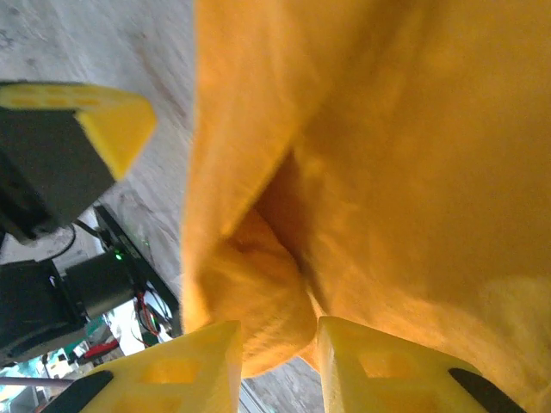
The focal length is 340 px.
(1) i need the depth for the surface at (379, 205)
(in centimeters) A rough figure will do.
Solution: 10 cm.
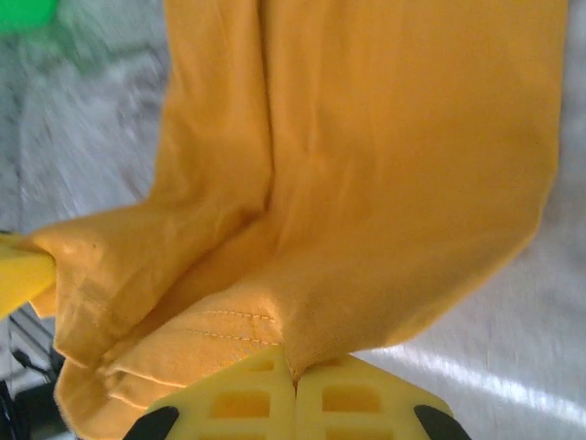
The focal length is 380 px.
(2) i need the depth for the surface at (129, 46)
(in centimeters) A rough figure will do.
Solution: 34 cm.
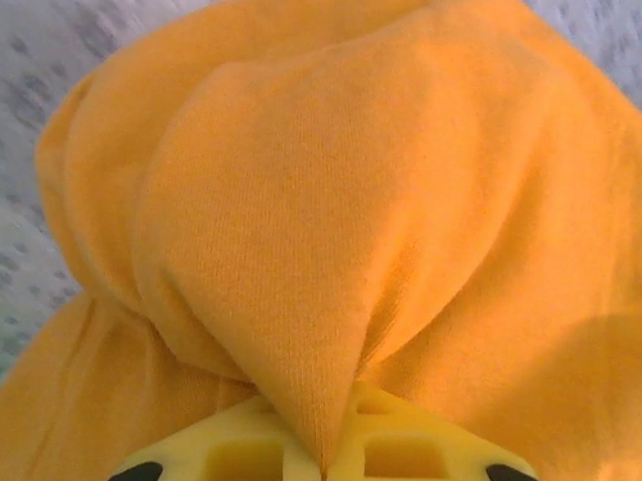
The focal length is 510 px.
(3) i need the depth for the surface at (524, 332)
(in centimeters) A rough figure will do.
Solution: 12 cm.
